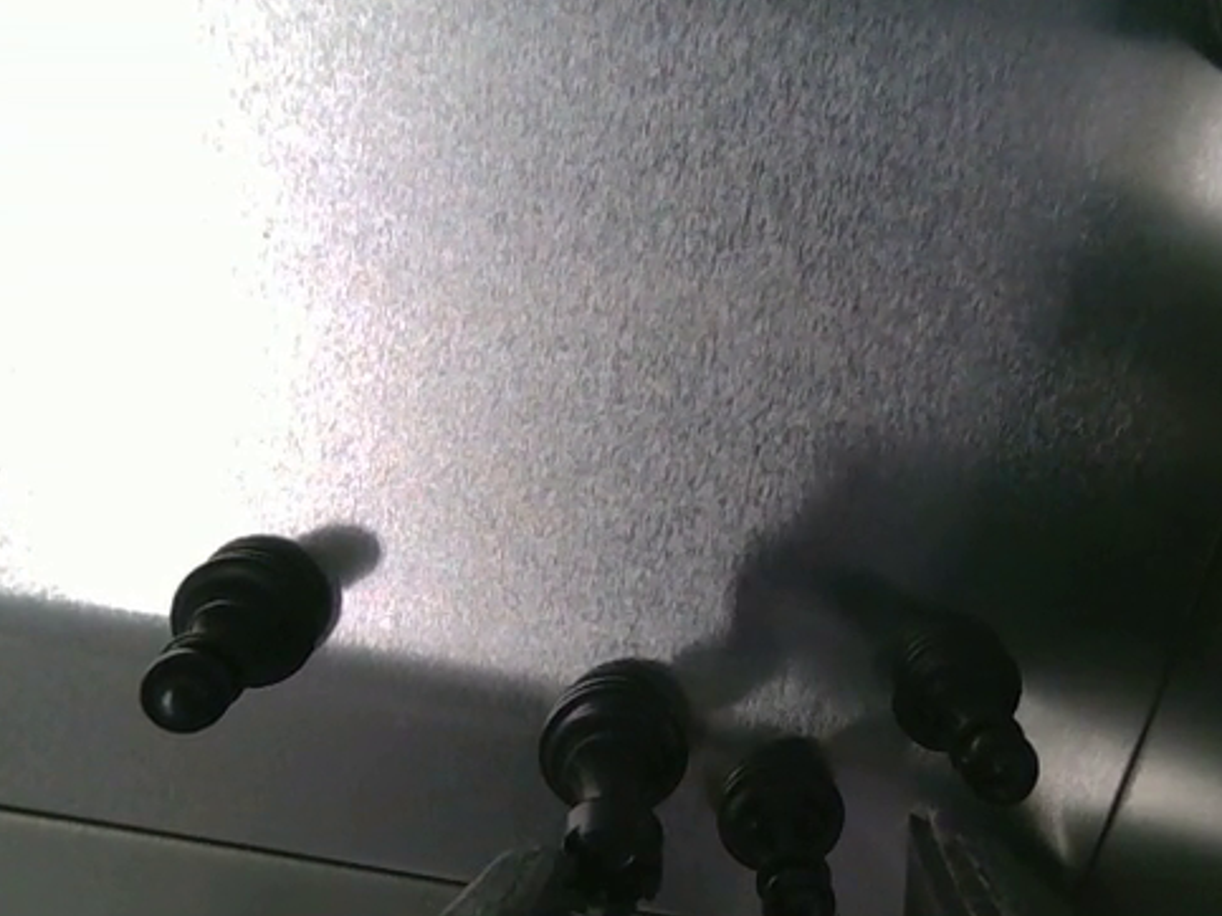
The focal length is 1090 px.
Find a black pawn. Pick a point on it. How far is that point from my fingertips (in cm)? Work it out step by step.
Where the fingertips would meet: at (762, 904), depth ≈ 9.5 cm
Black pawn: at (256, 595), depth ≈ 11.8 cm
Ahead = object depth - fingertip depth = 11.8 - 9.5 = 2.3 cm
Right of the fingertips ≈ -5.5 cm
Down from the fingertips ≈ -2.5 cm
Straight-line distance = sqrt(ahead^2 + right^2 + down^2) = sqrt(2.3^2 + (-5.5)^2 + (-2.5)^2) = 6.5 cm
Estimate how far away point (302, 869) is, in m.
0.136
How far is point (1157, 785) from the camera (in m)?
0.140
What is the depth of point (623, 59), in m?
0.113
